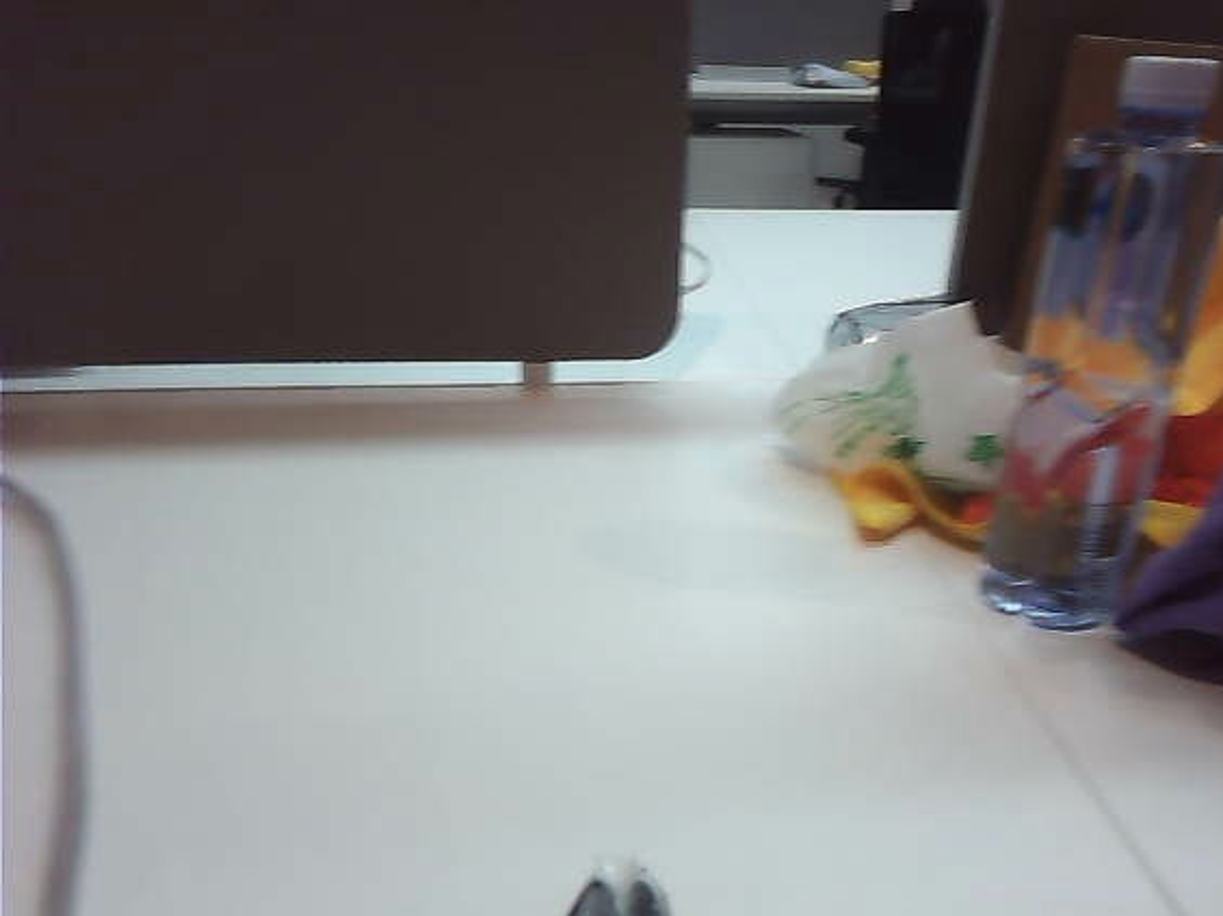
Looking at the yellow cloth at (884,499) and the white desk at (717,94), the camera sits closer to the yellow cloth.
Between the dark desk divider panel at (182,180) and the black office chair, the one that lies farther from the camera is the black office chair.
